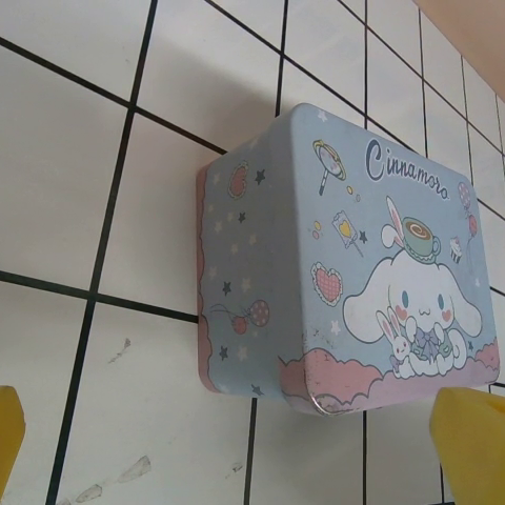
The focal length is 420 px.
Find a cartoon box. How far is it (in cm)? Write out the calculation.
Position in the image: (350, 254)
Edge pixels: (312, 105), (355, 411)
Size in the image = √((355 - 312)² + (411 - 105)²) = 309 px
Physical size ≈ 12.8 cm
Distance from the camera = focal length · physical size / size in the image = 420 · 12.8 / 309 = 17.4 cm
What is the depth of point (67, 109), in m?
0.192
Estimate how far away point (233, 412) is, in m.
0.216
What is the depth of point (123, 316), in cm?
19.0
